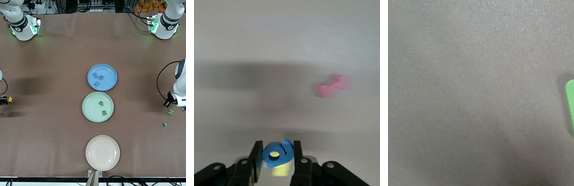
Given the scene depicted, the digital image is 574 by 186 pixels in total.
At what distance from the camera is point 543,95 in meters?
0.150

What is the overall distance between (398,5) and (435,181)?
0.086 m

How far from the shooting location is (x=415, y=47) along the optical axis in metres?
0.161

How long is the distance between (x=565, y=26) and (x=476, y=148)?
0.237ft

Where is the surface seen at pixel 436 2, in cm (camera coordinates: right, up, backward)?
(-2.0, 4.2, -15.8)

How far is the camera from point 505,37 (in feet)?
0.499

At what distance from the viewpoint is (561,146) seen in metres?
0.149

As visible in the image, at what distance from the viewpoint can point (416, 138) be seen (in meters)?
0.162

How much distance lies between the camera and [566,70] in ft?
0.483

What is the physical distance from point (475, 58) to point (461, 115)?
0.028 m

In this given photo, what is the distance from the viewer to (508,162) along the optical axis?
15.4 cm

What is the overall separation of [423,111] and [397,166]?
31mm

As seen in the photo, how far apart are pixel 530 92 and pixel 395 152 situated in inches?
2.84

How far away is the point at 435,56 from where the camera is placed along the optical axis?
15.9 centimetres

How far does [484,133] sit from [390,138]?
1.80 inches

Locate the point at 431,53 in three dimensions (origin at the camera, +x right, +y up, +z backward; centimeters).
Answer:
(-2.2, 1.8, -15.9)

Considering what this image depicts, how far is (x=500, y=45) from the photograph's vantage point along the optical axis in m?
0.153

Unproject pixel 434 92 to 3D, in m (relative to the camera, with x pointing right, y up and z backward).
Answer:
(-0.021, 0.000, -0.160)
